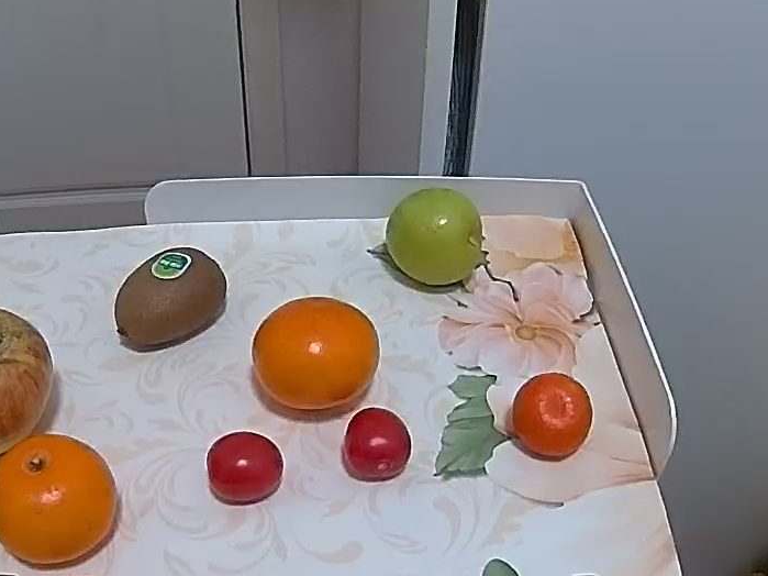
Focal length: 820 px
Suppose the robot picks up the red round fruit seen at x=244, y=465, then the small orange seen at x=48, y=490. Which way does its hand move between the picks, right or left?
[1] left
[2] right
1
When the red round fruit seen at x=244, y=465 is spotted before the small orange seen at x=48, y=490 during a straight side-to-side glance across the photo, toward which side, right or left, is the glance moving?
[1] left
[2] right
1
